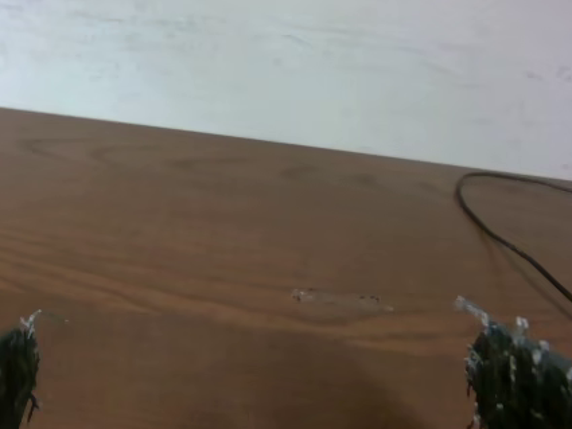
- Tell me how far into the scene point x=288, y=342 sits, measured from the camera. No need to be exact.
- 32 centimeters
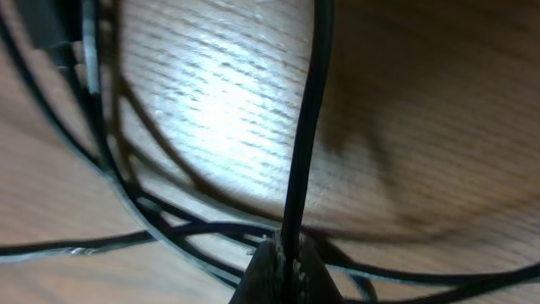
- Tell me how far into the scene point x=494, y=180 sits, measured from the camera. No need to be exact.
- 11 centimeters
